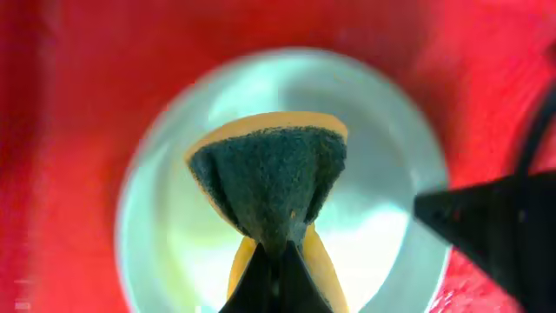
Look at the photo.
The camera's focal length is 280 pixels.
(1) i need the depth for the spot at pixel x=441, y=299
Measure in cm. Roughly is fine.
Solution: It's 21 centimeters away.
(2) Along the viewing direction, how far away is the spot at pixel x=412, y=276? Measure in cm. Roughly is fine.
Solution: Roughly 20 centimeters.
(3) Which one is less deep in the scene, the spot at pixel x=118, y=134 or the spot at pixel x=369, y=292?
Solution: The spot at pixel x=118, y=134 is nearer.
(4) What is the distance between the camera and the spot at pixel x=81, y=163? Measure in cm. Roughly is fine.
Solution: Roughly 15 centimeters from the viewpoint.
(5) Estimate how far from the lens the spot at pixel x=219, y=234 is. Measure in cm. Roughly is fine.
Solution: Somewhere near 17 centimeters.
